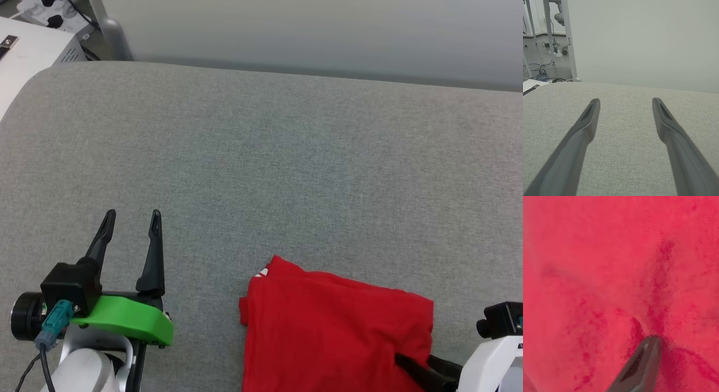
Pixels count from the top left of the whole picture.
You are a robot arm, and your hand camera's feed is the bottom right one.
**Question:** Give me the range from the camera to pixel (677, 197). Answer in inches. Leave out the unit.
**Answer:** 4.1

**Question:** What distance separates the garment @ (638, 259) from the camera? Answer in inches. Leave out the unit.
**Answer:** 4.5

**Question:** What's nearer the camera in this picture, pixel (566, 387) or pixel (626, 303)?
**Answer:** pixel (626, 303)

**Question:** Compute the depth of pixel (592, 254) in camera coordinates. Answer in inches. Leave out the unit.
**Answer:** 5.1

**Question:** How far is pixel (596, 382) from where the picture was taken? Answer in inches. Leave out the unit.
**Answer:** 5.2

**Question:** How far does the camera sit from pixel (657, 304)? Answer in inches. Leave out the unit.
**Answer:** 4.4

